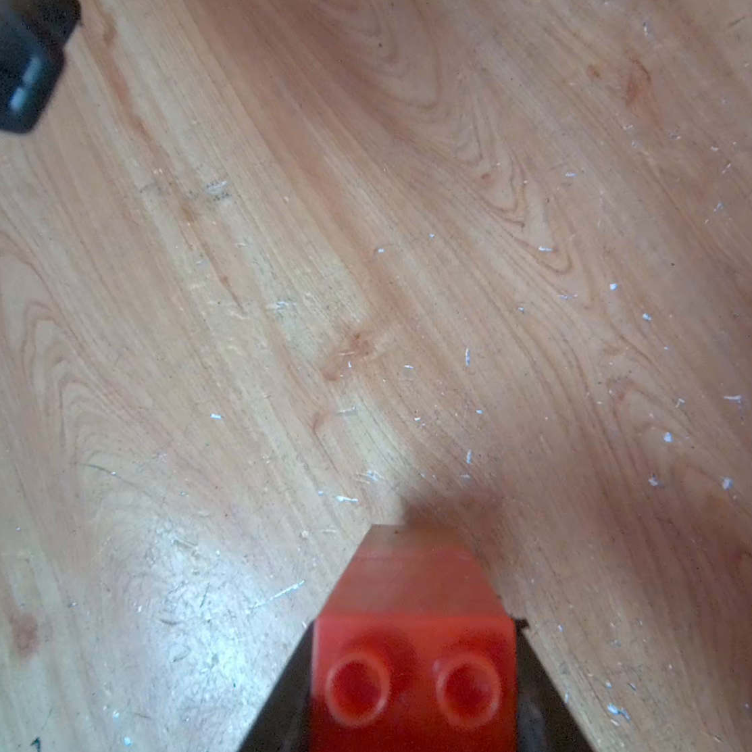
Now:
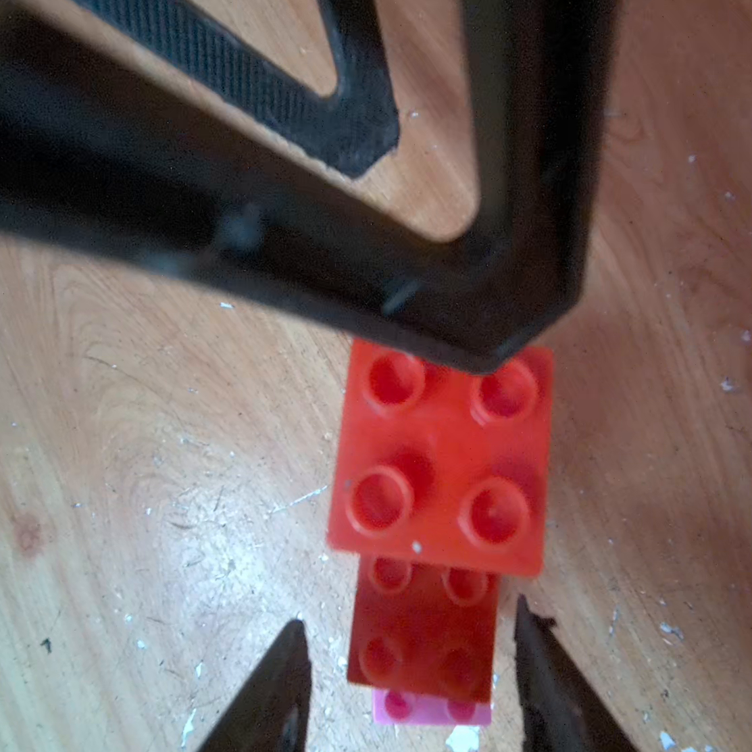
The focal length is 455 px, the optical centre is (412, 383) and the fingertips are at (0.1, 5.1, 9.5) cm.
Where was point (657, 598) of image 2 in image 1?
[603, 681]
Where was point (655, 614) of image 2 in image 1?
[602, 696]
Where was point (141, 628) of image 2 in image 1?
[128, 724]
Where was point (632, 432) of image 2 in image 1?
[573, 524]
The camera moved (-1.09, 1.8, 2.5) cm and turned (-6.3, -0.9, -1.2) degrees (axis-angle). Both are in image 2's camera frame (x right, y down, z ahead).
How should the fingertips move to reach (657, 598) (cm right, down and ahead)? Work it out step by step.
Match in image 1: (603, 681)
Lens distortion: small
With the camera's turn undone = (603, 681) rotated by (6.3, 0.9, 1.2) degrees = (594, 619)
Parallax in x = 594 − 657 = -63 px
Pixels from centre = 594 − 412 = 182 px
Depth = (focal length × move right − pixels from centre × move ahead) ÷ parallax = (455 × (-1.09) − 182 × 2.5) ÷ (-63) = (-495.95 − 455) ÷ (-63) = -950.95 ÷ (-63) = 15.1 cm
Right of the camera ≈ 8.1 cm
Down from the camera ≈ 6.7 cm
From the fingertips = (right, down, depth) − fingertips = (8.1, 6.7, 15.1) − (0.1, 5.1, 9.5) = (8.0, 1.6, 5.6) cm
Is that point where the fingertips would close? no
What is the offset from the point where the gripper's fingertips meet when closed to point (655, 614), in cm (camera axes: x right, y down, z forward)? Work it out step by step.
Match in image 1: (602, 696)
Lens distortion: small
With the camera's turn undone = (602, 696) rotated by (6.3, 0.9, 1.2) degrees = (592, 633)
Parallax in x = 592 − 655 = -63 px
Pixels from centre = 592 − 412 = 180 px
Depth = (focal length × move right − pixels from centre × move ahead) ÷ parallax = (455 × (-1.09) − 180 × 2.5) ÷ (-63) = (-495.95 − 450) ÷ (-63) = -945.95 ÷ (-63) = 15.0 cm
Right of the camera ≈ 8.0 cm
Down from the camera ≈ 7.1 cm
From the fingertips = (right, down, depth) − fingertips = (8.0, 7.1, 15.0) − (0.1, 5.1, 9.5) = (7.9, 2.0, 5.5) cm
Is that point where the fingertips would close? no
